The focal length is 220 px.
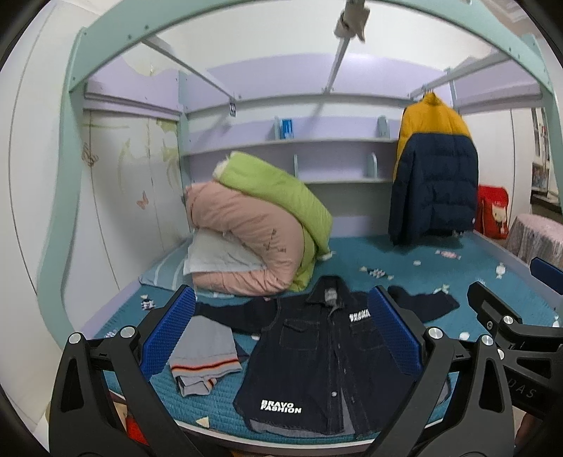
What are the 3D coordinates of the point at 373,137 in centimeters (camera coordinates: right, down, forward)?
(55.8, -54.4, 116.1)

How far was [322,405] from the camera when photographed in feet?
1.220

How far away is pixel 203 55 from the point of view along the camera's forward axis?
3.529 ft

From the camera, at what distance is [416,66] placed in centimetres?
93.4

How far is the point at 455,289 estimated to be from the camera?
68.9 cm

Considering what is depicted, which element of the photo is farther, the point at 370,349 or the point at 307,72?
the point at 307,72

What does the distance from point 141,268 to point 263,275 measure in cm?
62.7

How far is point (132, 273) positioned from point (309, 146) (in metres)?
1.170

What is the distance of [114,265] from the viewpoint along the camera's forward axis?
2.359 ft

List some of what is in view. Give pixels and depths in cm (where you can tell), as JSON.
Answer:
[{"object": "denim jacket", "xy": [316, 355], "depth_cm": 53.6}, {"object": "folded grey garment", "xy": [204, 355], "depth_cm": 49.5}, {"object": "bed", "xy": [492, 277]}]

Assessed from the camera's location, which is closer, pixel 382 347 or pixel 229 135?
pixel 382 347

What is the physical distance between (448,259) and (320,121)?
3.574 feet

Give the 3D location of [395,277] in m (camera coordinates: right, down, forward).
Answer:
(0.514, 0.231, 0.870)

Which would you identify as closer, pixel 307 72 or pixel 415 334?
pixel 415 334

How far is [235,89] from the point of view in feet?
3.743

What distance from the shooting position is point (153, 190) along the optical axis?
1012 mm

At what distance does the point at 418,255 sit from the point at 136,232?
147.3 centimetres

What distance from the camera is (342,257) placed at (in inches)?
44.28
